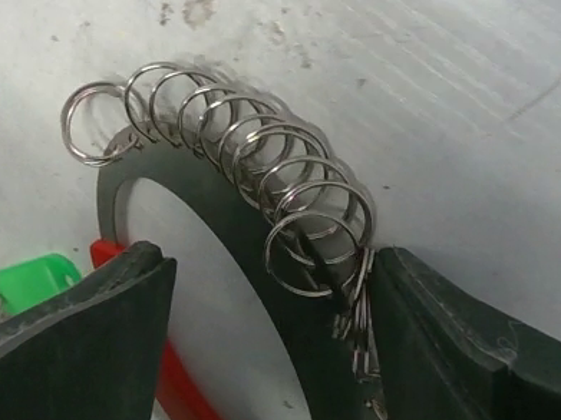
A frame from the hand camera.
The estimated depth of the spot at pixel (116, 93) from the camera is 17.9 centimetres.
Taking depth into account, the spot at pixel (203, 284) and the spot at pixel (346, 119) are 7.4 centimetres apart.
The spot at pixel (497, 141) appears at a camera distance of 12.7 centimetres.
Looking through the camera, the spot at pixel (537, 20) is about 11.5 centimetres away.
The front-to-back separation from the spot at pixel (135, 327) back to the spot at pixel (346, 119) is 2.5 centimetres.
